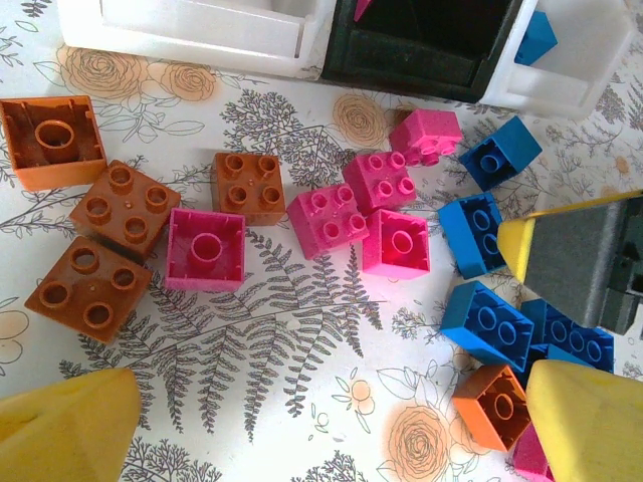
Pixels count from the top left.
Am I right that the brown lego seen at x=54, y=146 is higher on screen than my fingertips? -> yes
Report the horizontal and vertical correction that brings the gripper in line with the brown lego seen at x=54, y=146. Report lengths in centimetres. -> 11.7 cm to the left / 3.7 cm up
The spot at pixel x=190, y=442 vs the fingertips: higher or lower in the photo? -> lower
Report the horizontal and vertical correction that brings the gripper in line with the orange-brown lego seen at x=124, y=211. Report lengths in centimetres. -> 8.6 cm to the left / 1.3 cm up
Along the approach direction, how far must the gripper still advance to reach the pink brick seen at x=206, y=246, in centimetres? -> roughly 8.4 cm
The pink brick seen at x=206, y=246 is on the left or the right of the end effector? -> left
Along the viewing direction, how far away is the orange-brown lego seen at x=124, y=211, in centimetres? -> roughly 16.2 cm
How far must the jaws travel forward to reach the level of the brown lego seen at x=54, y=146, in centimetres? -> roughly 9.6 cm
